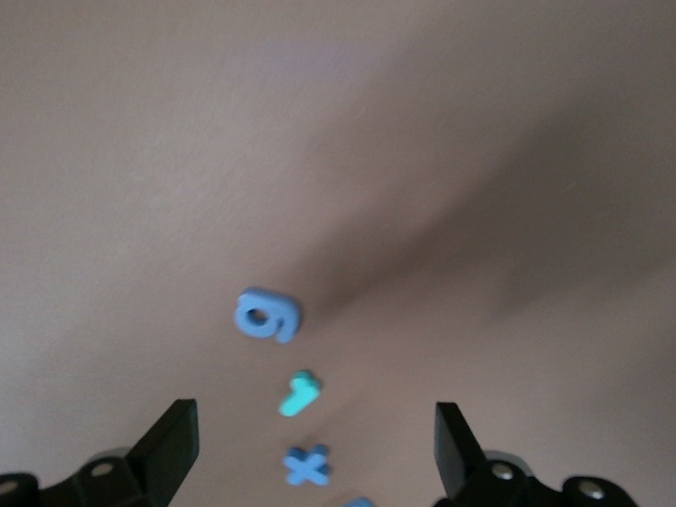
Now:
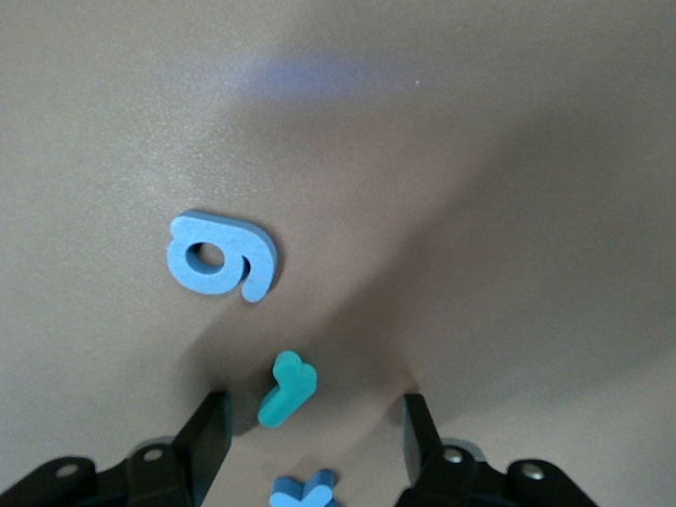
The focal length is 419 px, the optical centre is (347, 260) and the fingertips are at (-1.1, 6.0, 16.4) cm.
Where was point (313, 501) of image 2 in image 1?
[311, 463]
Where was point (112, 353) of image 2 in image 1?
[192, 371]
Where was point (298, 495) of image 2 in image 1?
[301, 459]
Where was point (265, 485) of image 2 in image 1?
[281, 451]
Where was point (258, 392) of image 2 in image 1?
[280, 395]
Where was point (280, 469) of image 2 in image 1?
[292, 442]
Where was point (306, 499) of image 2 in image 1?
[307, 462]
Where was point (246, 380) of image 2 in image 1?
[273, 388]
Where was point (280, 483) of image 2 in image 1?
[291, 451]
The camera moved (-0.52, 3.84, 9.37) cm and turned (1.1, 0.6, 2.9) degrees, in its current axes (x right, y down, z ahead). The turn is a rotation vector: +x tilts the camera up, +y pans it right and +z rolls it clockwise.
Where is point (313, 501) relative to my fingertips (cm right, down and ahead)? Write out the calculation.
Match in image 1: (311, 463)
Lens distortion: small
Corrected for the turn = (311, 463) rotated by (-1.1, -0.6, -2.9) degrees = (317, 475)
Shift in y = 475 - 501 = -26 px
Pixels from centre = 475 - 260 = 215 px
Depth = (focal length * move down - pixels from centre * move ahead) / shift = (419 * 3.84 - 215 * 9.37) / (-26) = (1608.96 - 2014.55) / (-26) = -405.59 / (-26) = 15.6 cm
Right of the camera = (x - centre x) * depth / focal length = (313 - 347) * 15.6 / 419 = -1.3 cm
Down from the camera = (y - centre y) * depth / focal length = (501 - 260) * 15.6 / 419 = 9.0 cm
Offset = (right, down, depth) - fingertips = (-1.3, 9.0, 15.6) - (-1.1, 6.0, 16.4) = (-0.2, 3.0, -0.8) cm
Is that point where the fingertips would close? no
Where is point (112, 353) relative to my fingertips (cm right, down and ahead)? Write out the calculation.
Match in image 1: (192, 371)
Lens distortion: small
Corrected for the turn = (192, 371) rotated by (-1.1, -0.6, -2.9) degrees = (192, 388)
Shift in x = 192 - 112 = 80 px
Pixels from centre = 192 - 347 = -155 px
Depth = (focal length * move right - pixels from centre * move ahead) / shift = (419 * (-0.52) - (-155) * 9.37) / 80 = (-217.88 - (-1452.35)) / 80 = 1234.47 / 80 = 15.4 cm
Right of the camera = (x - centre x) * depth / focal length = (112 - 347) * 15.4 / 419 = -8.6 cm
Down from the camera = (y - centre y) * depth / focal length = (353 - 260) * 15.4 / 419 = 3.4 cm
Offset = (right, down, depth) - fingertips = (-8.6, 3.4, 15.4) - (-1.1, 6.0, 16.4) = (-7.5, -2.6, -1.0) cm
Is that point where the fingertips would close? no
